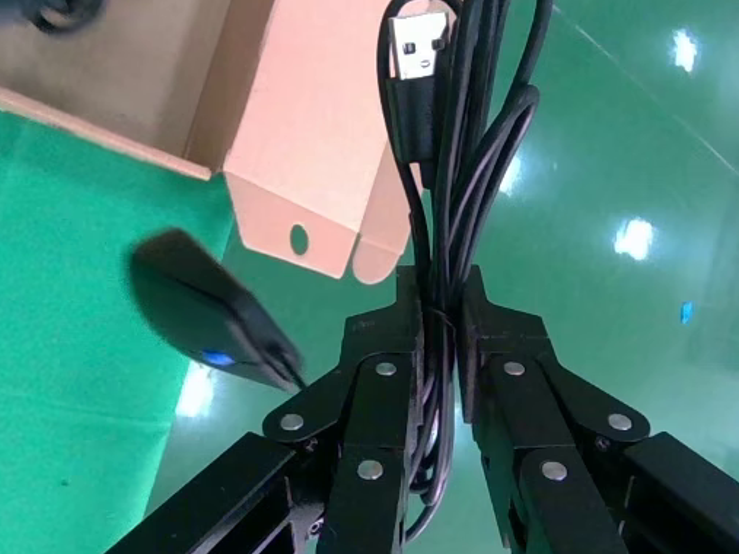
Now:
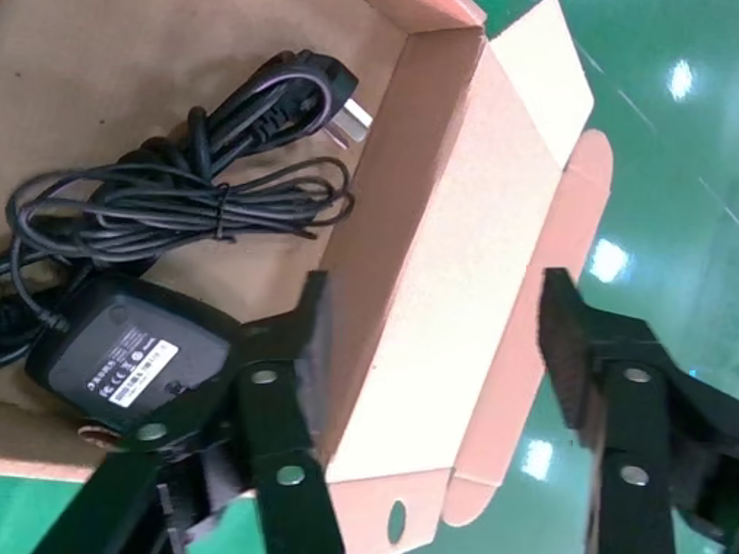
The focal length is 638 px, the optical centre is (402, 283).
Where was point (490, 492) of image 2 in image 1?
[394, 259]
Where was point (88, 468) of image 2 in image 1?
[48, 105]
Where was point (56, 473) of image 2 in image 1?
[28, 102]
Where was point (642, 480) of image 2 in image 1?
on the gripper
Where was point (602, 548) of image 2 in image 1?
on the gripper
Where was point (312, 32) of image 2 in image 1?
out of view
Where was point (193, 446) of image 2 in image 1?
on the gripper
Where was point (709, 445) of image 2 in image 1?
on the gripper
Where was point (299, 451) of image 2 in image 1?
on the gripper
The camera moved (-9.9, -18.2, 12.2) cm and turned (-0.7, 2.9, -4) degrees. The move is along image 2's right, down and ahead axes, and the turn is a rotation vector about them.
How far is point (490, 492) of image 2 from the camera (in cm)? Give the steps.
Match in image 1: (394, 259)
Lens distortion: small
Without the rotation = (394, 259) rotated by (0.7, -2.9, 4) degrees = (364, 250)
Disparity in y = 250 - 492 = -242 px
Pixels from centre = 250 - 283 = -33 px
Depth = (focal length * move down - pixels from centre * move ahead) / disparity = (638 * (-18.2) - (-33) * 12.2) / (-242) = (-11611.6 - (-402.6)) / (-242) = -11209 / (-242) = 46.3 cm
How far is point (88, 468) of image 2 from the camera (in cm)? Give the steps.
Match in image 1: (48, 105)
Lens distortion: small
Without the rotation = (48, 105) rotated by (0.7, -2.9, 4) degrees = (17, 65)
Disparity in y = 65 - 468 = -403 px
Pixels from centre = 65 - 283 = -218 px
Depth = (focal length * move down - pixels from centre * move ahead) / disparity = (638 * (-18.2) - (-218) * 12.2) / (-403) = (-11611.6 - (-2659.6)) / (-403) = -8952 / (-403) = 22.2 cm
